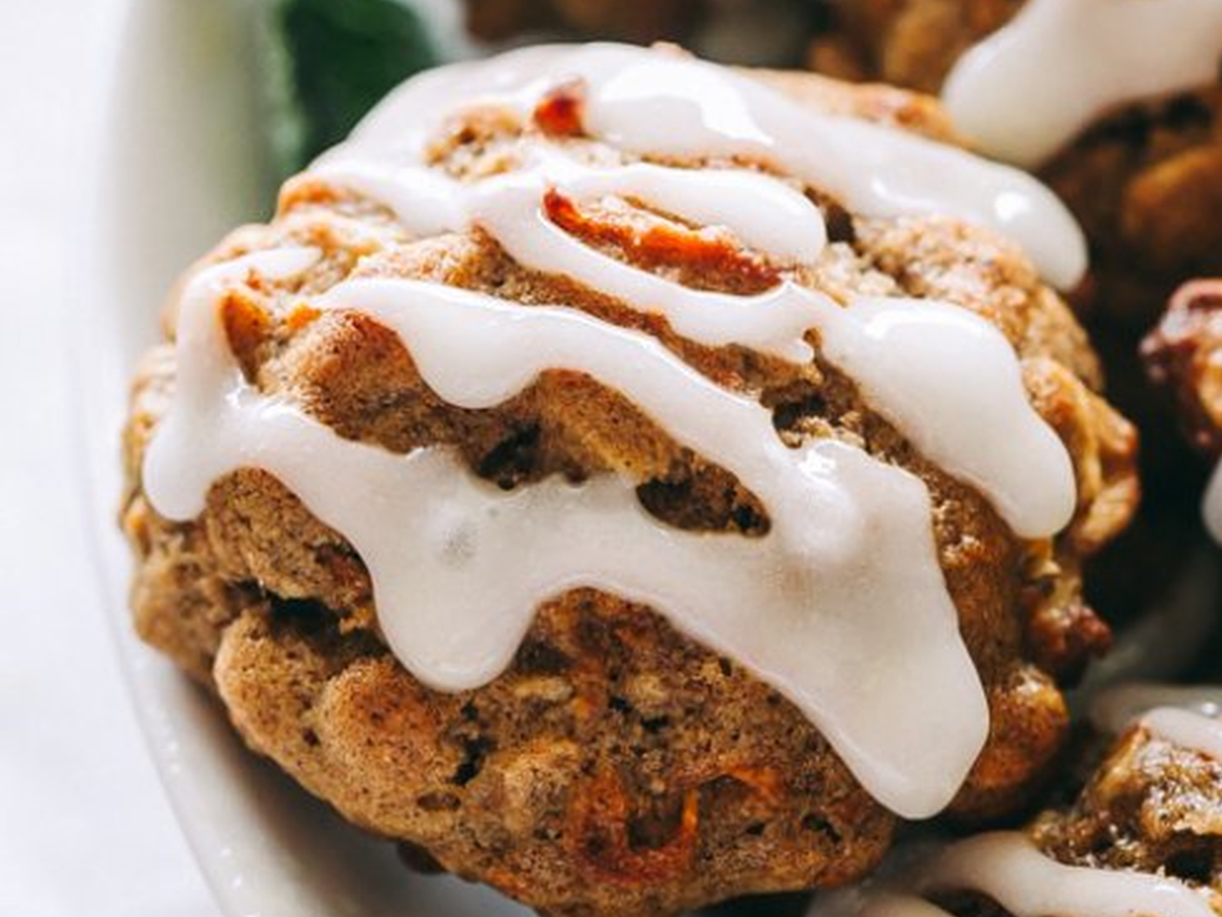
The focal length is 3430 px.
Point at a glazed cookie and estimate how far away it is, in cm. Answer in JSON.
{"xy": [637, 482], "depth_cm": 21.0}
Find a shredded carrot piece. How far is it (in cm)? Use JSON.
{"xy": [664, 244], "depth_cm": 21.4}
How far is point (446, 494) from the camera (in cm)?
21.1
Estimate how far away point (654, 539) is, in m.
0.21
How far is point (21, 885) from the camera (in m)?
0.28
